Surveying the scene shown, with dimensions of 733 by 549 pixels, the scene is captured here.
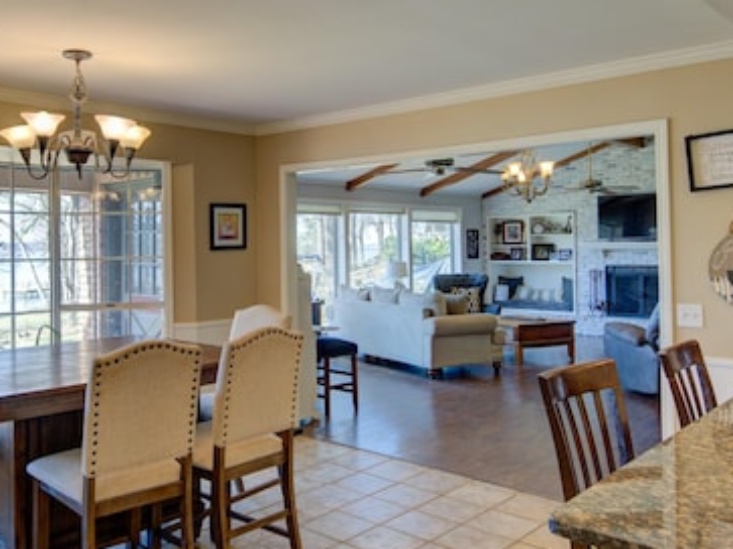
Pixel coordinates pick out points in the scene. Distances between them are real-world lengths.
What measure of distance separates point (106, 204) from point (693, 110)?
3.79 m

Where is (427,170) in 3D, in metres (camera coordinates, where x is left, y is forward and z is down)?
(-0.85, 10.29, -1.53)

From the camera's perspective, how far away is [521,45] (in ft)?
11.5

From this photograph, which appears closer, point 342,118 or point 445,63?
point 445,63

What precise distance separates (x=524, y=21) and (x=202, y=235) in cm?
299

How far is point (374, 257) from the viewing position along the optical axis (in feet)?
37.2

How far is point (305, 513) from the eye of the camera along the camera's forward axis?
3.73m

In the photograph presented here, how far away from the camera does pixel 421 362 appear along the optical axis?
25.3 feet

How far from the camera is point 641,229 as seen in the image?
1118 centimetres

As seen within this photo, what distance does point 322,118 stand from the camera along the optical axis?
5225 millimetres

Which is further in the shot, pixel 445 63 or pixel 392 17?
pixel 445 63

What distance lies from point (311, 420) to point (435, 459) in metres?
1.17

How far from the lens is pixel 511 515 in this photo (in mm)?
3816

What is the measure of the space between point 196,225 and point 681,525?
4.33m

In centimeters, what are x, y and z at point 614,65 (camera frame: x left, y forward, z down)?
(-134, 394, -115)

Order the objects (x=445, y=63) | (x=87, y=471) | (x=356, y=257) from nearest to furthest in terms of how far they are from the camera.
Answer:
(x=87, y=471), (x=445, y=63), (x=356, y=257)

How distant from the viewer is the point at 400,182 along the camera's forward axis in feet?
37.1

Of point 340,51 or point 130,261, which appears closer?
point 340,51

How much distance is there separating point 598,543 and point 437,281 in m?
10.3

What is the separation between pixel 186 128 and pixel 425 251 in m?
7.78

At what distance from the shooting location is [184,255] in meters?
5.16

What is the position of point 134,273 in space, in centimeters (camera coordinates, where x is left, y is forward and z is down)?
(175, 507, -1)

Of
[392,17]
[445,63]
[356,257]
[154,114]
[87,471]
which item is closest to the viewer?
[87,471]
